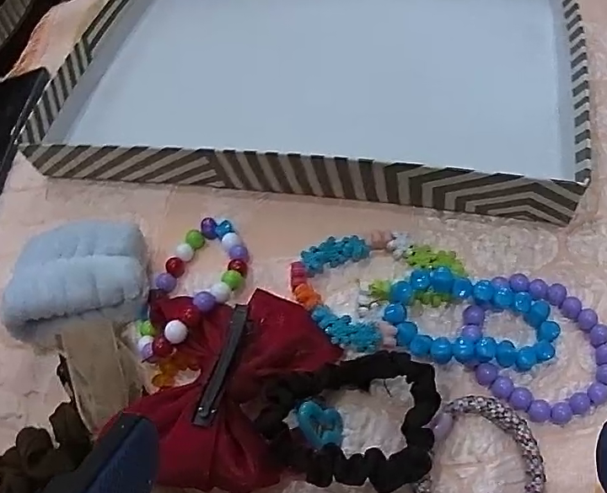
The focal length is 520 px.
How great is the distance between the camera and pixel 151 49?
36.5cm

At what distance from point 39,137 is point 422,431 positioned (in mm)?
290

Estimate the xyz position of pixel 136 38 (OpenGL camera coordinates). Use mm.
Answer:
(-137, 166, -379)

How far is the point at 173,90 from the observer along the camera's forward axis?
13.03 inches

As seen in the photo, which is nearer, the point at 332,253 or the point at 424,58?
the point at 332,253

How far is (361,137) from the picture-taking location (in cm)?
27.5

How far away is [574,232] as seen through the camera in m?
0.224

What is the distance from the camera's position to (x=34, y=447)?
0.648 feet

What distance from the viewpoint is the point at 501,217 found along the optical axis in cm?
23.5

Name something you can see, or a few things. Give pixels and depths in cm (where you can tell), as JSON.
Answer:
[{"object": "red bow clip", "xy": [239, 397], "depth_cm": 19.5}, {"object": "brown scrunchie", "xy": [35, 458], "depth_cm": 19.5}, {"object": "black scrunchie", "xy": [357, 423], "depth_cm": 19.8}, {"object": "light blue headband", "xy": [74, 284], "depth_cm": 22.6}, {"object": "woven bangle", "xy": [483, 484]}, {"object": "striped shallow box", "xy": [578, 76], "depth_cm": 23.8}]

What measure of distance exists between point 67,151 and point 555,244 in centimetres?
26.6

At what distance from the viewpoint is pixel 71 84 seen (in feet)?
1.094

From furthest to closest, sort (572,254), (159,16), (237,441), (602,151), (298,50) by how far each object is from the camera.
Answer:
(159,16) > (298,50) > (602,151) > (572,254) > (237,441)

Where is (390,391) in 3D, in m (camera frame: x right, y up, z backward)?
(0.035, -0.059, -0.203)

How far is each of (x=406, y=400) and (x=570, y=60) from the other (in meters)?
0.210

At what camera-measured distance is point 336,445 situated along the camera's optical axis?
0.589 ft

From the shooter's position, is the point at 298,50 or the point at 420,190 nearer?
the point at 420,190

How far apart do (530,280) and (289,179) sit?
12.3cm
